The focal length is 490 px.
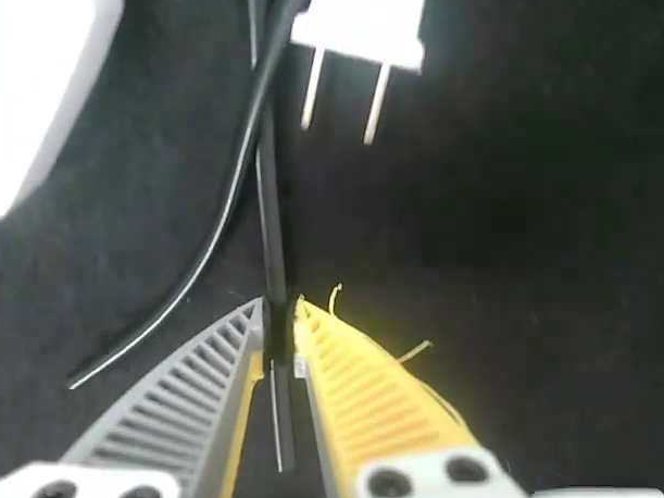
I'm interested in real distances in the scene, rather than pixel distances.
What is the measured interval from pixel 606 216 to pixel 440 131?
51 millimetres

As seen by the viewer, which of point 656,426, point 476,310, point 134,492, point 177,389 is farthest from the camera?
point 656,426

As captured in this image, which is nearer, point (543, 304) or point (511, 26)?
point (511, 26)

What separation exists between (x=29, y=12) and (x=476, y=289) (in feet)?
0.38

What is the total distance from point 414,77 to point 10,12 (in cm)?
7.4

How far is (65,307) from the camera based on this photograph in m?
0.13

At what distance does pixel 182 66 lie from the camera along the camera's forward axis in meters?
0.10

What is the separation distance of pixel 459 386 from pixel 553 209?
6.1 cm

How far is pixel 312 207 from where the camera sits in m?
0.12

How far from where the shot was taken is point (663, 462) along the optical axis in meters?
0.18

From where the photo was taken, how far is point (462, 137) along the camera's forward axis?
113mm

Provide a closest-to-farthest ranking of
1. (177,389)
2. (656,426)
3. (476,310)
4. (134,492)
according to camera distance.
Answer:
(134,492) → (177,389) → (476,310) → (656,426)

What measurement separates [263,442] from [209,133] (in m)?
0.10

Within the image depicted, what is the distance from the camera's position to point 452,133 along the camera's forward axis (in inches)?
4.43

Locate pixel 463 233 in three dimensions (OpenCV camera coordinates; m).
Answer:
(0.033, -0.004, 0.126)

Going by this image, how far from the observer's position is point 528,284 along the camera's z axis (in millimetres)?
136

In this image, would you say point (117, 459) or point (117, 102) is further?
point (117, 102)

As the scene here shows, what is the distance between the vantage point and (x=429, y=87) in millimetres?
107

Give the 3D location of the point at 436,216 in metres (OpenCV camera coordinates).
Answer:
(0.026, -0.008, 0.123)

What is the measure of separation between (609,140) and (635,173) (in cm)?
1.2

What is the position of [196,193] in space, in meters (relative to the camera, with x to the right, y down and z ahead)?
(-0.032, -0.013, 0.114)

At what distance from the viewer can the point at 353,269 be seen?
12.9 centimetres

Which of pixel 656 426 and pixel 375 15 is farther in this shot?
pixel 656 426
